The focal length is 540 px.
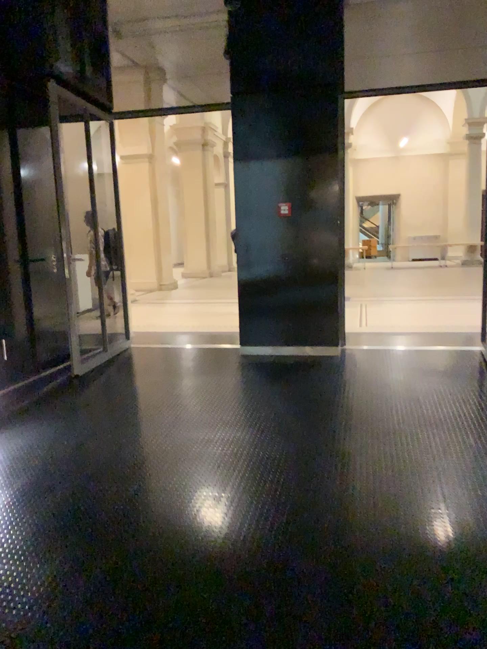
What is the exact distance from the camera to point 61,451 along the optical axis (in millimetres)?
3533

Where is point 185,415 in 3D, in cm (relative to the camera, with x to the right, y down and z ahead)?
(-44, 70, 404)

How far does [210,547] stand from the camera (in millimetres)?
2445

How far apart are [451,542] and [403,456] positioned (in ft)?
2.70

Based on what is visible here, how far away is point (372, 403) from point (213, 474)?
4.99 ft

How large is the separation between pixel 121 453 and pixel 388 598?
1.93 metres

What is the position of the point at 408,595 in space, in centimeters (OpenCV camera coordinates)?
(63, 105, 208)

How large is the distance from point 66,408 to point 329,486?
8.09ft

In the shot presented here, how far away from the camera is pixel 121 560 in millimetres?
2383

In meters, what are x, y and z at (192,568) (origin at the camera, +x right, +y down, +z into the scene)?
(-0.22, 1.05, 2.31)

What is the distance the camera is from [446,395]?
415 centimetres

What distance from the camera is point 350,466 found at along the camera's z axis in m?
3.12

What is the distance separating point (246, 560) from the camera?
7.70 feet

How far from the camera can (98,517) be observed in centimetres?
273

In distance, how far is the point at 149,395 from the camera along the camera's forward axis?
4578 millimetres

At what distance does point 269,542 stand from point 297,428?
4.20 ft

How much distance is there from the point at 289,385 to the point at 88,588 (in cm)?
261

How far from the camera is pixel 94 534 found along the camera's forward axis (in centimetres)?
258
